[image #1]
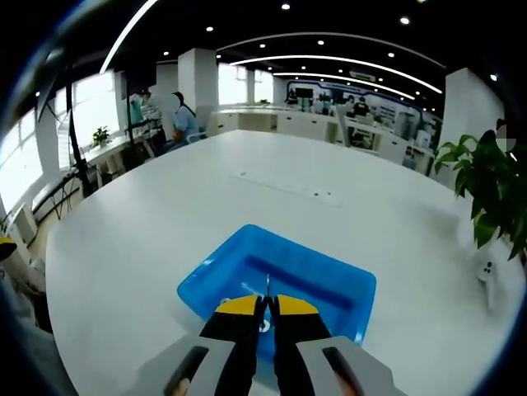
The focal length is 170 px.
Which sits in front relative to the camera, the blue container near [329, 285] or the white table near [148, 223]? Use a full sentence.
Between the blue container near [329, 285] and the white table near [148, 223], the one more in the foreground is the blue container.
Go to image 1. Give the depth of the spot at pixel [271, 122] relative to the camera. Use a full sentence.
The camera sees the spot at pixel [271, 122] at a depth of 352.7 cm.
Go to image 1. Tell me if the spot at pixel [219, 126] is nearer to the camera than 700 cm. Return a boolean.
True
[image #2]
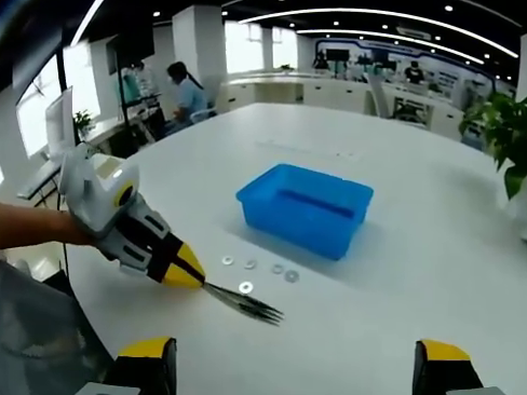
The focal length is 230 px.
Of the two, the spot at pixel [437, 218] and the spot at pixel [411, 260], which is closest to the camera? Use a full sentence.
Between the spot at pixel [437, 218] and the spot at pixel [411, 260], the one more in the foreground is the spot at pixel [411, 260].
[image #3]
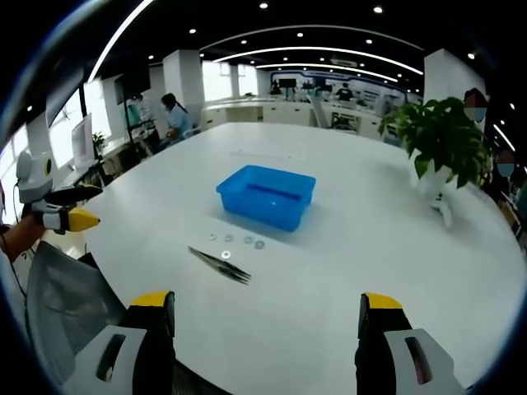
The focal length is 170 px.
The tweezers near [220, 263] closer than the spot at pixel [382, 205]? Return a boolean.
True
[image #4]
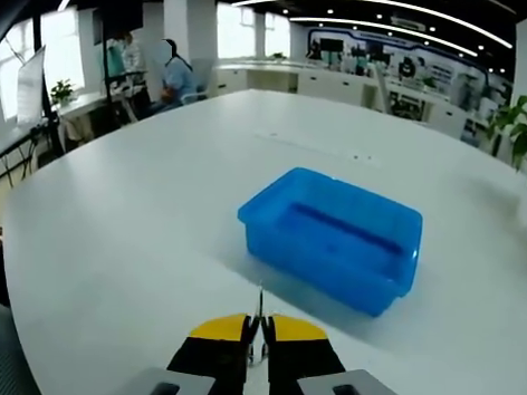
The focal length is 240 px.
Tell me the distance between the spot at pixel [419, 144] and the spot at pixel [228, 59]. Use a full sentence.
The actual distance between the spot at pixel [419, 144] and the spot at pixel [228, 59] is close to 483.1 cm.
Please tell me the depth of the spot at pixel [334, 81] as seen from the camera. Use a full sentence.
The spot at pixel [334, 81] has a depth from the camera of 222.9 cm.
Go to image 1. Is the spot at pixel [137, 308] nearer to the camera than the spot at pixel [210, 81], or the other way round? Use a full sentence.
Comparing the spot at pixel [210, 81] with the spot at pixel [137, 308], the nearer to the camera is the spot at pixel [137, 308].
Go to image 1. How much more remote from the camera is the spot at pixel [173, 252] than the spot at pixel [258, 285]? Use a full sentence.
The depth offset of the spot at pixel [173, 252] relative to the spot at pixel [258, 285] is 3.7 cm.
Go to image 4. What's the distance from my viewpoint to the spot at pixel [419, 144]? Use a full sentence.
From where the picture was taken, the spot at pixel [419, 144] is about 56.1 cm away.
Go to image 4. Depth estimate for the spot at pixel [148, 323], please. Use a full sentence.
The distance from the camera to the spot at pixel [148, 323] is 17.2 cm.
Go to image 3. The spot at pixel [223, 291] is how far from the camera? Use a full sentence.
The spot at pixel [223, 291] is at a depth of 22.1 cm.
